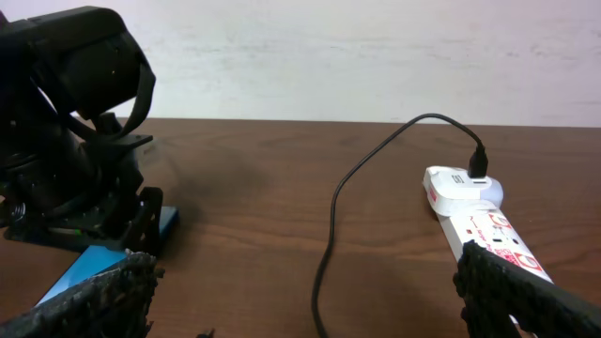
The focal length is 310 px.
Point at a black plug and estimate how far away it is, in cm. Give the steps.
Position in the image: (479, 161)
Opposite edges: (476, 177), (481, 146)
Apparent size = √((481 - 476)² + (177 - 146)²) = 31 px
Real size ≈ 3.4 cm
Distance = focal length × real size / apparent size = 310 × 3.4 / 31 = 34.0 cm
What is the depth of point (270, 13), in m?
0.534
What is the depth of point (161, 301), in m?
0.276
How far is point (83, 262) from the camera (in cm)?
30.0
